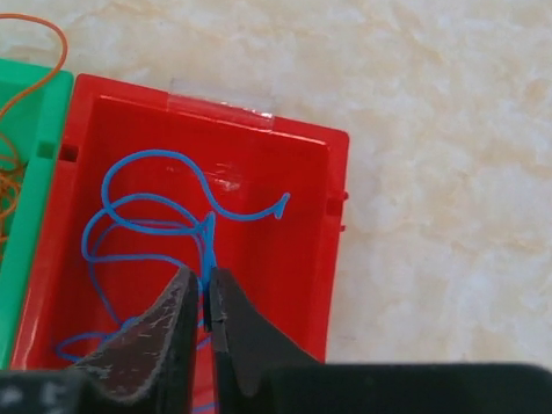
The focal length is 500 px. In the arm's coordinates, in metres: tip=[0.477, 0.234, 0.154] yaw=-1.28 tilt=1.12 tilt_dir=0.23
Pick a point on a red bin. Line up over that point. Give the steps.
Red bin: pixel (295, 260)
Going straight down, the gripper lands at: (178, 300)
Error right in the image ≈ 0.048 m
Error up in the image ≈ 0.015 m
Image right, in the arm's axes = (cos(yaw), sin(yaw)) = (cos(-1.28), sin(-1.28)) = (0.287, -0.958)
Image up, in the arm's axes = (-sin(yaw), cos(yaw)) = (0.958, 0.287)
Move = error right × image right + error up × image up = 0.048 × (0.287, -0.958) + 0.015 × (0.958, 0.287) = (0.028, -0.042) m
Goal = tip + move = (0.477, 0.234) + (0.028, -0.042) = (0.505, 0.192) m
Distance to move = √(0.028² + (-0.042)²) = 0.050 m
Already lined up (within 0.02 m)? 0.050 ≥ 0.02, so no
